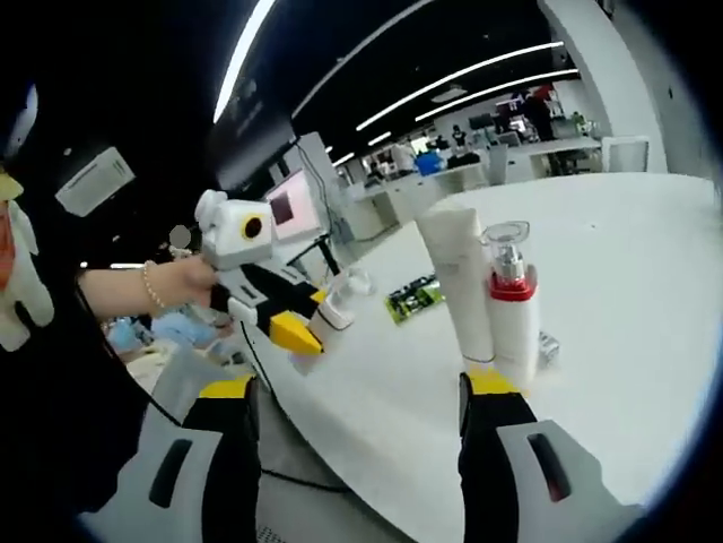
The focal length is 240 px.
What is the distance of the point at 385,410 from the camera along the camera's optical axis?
0.252 meters

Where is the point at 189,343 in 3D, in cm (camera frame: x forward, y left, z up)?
(116.4, 103.0, -42.6)

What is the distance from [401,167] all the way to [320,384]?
191.14 inches

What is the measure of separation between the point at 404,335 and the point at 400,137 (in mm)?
5625

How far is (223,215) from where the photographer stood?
0.679 ft

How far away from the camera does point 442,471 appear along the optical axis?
15.2 cm

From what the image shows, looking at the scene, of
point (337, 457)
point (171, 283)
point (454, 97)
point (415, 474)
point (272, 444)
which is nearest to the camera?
point (415, 474)

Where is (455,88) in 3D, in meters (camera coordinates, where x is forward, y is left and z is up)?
(3.689, -2.119, 3.978)

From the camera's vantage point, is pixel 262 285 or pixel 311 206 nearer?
pixel 262 285

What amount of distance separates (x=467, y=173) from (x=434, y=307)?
2695 mm

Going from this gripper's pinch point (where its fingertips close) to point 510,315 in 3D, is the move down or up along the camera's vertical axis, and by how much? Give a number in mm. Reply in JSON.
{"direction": "up", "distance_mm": 24}

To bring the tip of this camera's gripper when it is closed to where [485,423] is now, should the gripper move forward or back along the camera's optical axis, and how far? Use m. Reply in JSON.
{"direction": "back", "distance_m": 0.066}

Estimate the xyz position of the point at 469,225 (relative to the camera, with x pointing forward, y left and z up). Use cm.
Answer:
(16.3, -8.4, 3.6)

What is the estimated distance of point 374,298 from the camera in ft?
1.747

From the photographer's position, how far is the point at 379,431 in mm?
227

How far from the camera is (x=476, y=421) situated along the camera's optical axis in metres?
0.064

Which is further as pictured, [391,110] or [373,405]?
[391,110]

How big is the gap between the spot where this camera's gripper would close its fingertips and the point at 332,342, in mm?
72

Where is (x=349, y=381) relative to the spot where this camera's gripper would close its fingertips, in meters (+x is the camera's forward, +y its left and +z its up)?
(0.198, 0.022, -0.102)

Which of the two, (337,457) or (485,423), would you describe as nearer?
(485,423)

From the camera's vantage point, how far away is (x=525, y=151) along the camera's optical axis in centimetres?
184.2

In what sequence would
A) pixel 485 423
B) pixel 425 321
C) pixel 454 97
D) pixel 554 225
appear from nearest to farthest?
1. pixel 485 423
2. pixel 425 321
3. pixel 554 225
4. pixel 454 97

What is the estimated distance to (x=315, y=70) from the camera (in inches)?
92.02

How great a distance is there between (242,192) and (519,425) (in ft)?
3.578

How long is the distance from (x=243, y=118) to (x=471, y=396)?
94.9cm

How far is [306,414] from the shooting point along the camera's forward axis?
11.57 inches

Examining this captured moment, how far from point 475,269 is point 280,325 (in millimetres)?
166
